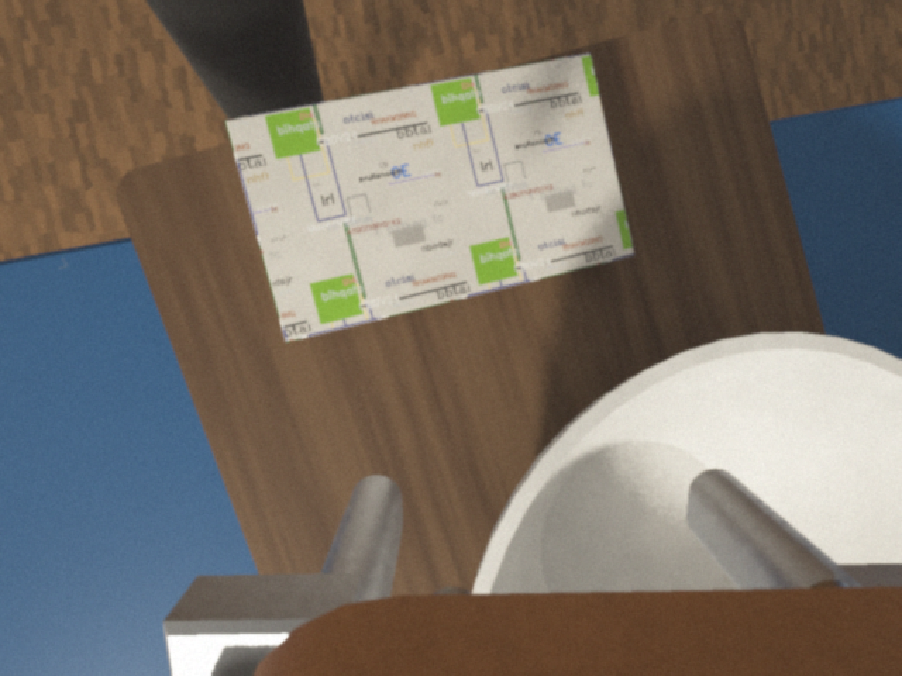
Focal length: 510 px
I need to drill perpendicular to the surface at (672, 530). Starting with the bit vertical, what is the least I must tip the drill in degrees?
0°.
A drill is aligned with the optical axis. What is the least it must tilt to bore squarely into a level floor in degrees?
9°.
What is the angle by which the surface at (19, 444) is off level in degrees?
0°.
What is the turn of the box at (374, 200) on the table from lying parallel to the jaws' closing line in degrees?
13°.
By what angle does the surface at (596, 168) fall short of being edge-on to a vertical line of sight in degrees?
90°.
